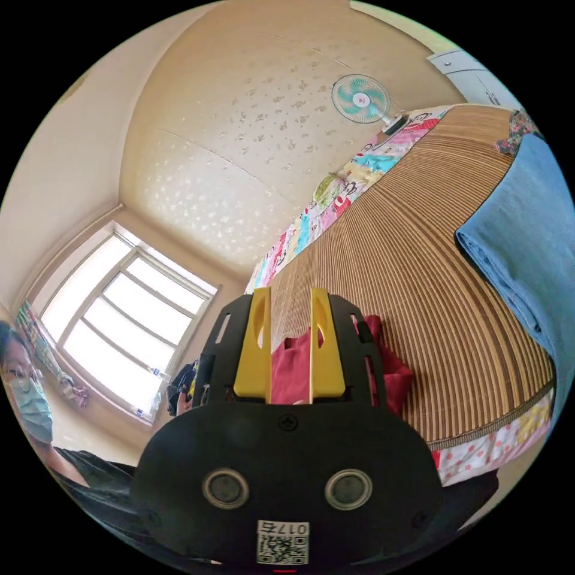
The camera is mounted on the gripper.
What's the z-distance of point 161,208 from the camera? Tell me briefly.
Around 1.70 m.
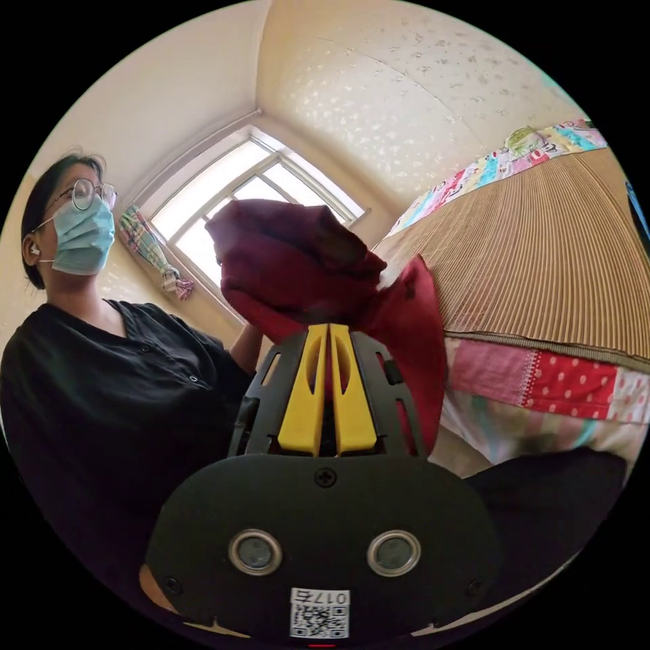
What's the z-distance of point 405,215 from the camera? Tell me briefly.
Around 1.45 m.
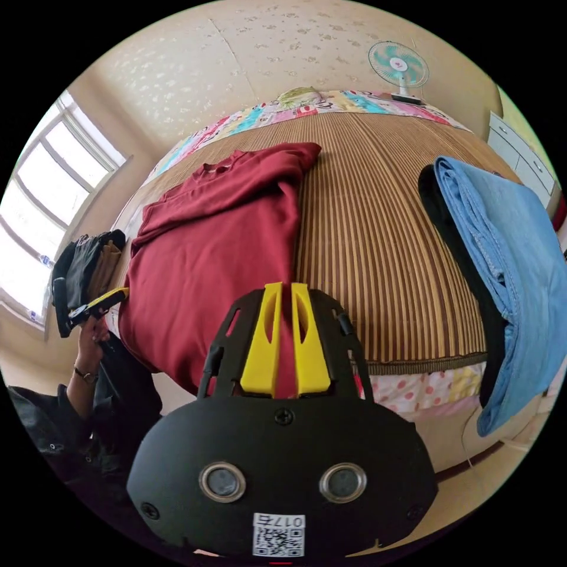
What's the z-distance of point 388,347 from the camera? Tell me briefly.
Around 0.14 m.
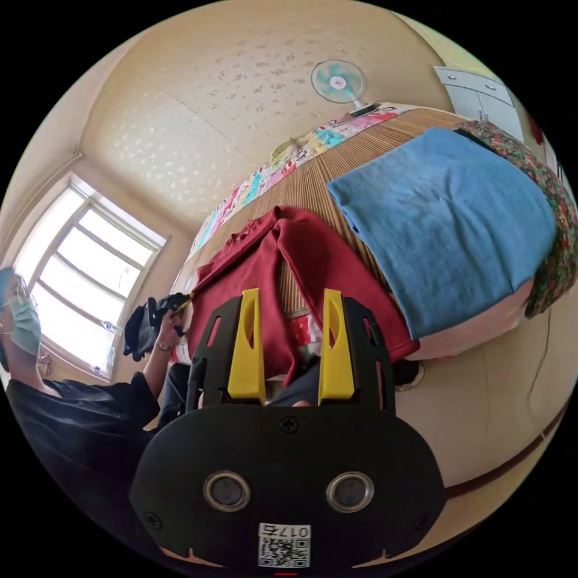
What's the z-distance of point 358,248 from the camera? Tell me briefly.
Around 0.32 m.
